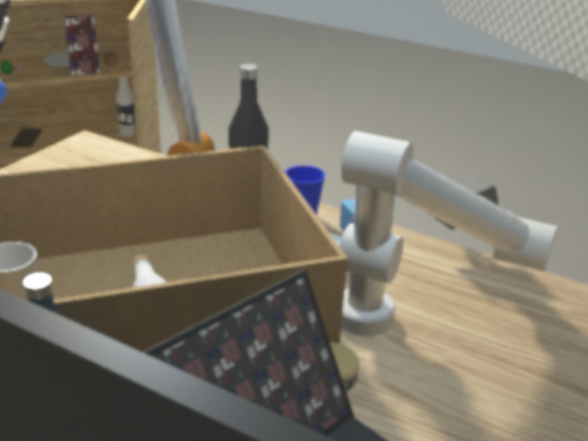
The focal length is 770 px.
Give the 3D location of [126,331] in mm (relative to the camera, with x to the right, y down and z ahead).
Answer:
(-226, 149, 1024)

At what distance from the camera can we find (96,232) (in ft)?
4.52

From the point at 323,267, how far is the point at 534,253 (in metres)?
0.36

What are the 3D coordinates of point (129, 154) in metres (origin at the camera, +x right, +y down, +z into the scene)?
(-0.376, -0.150, 1.768)

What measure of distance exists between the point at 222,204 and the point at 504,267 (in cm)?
52.9

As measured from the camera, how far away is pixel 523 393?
43.55 inches

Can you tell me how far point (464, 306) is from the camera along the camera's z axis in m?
1.29

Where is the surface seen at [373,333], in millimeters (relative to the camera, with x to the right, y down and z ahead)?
(125, 177, 1203)

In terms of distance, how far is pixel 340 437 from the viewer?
99.8 cm

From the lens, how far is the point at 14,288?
1191 millimetres

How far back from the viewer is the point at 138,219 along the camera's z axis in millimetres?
1393

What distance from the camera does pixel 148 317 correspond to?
1025 millimetres

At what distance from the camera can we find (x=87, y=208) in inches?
53.16

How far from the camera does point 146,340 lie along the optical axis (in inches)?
41.04
